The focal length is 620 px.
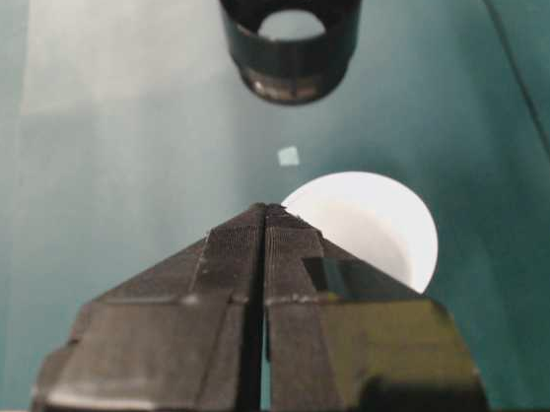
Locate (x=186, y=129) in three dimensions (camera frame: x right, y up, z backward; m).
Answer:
(-0.059, 0.052, -0.420)

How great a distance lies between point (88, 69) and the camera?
1.522ft

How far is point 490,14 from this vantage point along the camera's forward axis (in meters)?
0.422

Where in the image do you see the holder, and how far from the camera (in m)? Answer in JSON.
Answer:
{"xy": [290, 27], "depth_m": 0.443}

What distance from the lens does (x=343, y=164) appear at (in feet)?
1.259

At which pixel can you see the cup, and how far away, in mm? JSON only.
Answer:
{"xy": [370, 225], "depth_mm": 314}

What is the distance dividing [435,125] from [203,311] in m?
0.344

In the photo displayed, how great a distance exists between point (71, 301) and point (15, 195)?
96 mm

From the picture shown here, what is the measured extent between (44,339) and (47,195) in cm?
10.1

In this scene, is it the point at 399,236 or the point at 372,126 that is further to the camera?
the point at 372,126

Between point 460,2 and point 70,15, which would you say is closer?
point 460,2

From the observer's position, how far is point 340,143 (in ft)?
1.286

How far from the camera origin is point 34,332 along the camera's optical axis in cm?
36.5

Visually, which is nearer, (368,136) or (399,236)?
(399,236)

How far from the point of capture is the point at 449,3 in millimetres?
433

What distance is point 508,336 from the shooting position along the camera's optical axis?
0.315 m

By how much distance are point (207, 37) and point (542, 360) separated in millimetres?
315

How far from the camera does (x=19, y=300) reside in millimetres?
378

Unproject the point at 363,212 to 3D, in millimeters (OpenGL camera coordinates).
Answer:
(44, -3, -312)
